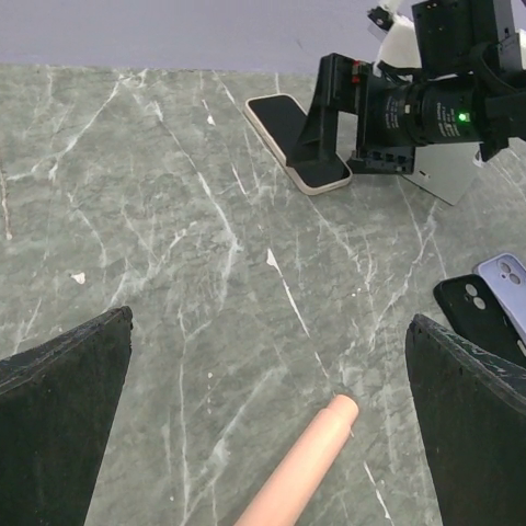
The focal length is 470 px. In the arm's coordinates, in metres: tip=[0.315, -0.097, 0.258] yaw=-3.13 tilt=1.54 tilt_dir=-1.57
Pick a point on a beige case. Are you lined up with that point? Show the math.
Beige case: pixel (306, 189)
Going straight down, the gripper lands at: (165, 486)
Error right in the image ~ 0.102 m
Error up in the image ~ 0.315 m
Image right, in the arm's axes = (cos(yaw), sin(yaw)) = (cos(-3.13), sin(-3.13)) = (-1.000, -0.012)
Image up, in the arm's axes = (-sin(yaw), cos(yaw)) = (0.012, -1.000)
Move = error right * image right + error up * image up = 0.102 * (-1.000, -0.012) + 0.315 * (0.012, -1.000) = (-0.098, -0.316) m
New position = tip + move = (0.315, -0.097) + (-0.098, -0.316) = (0.217, -0.413) m
Distance to move = sqrt((-0.098)**2 + (-0.316)**2) = 0.331 m
Lined up (within 0.02 m)? 0.331 >= 0.02, so no
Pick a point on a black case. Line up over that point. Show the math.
Black case: pixel (483, 326)
Going straight down, the gripper lands at: (165, 486)
Error right in the image ~ 0.314 m
Error up in the image ~ 0.187 m
Image right, in the arm's axes = (cos(yaw), sin(yaw)) = (cos(-3.13), sin(-3.13)) = (-1.000, -0.012)
Image up, in the arm's axes = (-sin(yaw), cos(yaw)) = (0.012, -1.000)
Move = error right * image right + error up * image up = 0.314 * (-1.000, -0.012) + 0.187 * (0.012, -1.000) = (-0.312, -0.191) m
New position = tip + move = (0.315, -0.097) + (-0.312, -0.191) = (0.003, -0.288) m
Distance to move = sqrt((-0.312)**2 + (-0.191)**2) = 0.366 m
Already lined up (within 0.02 m)? 0.366 >= 0.02, so no
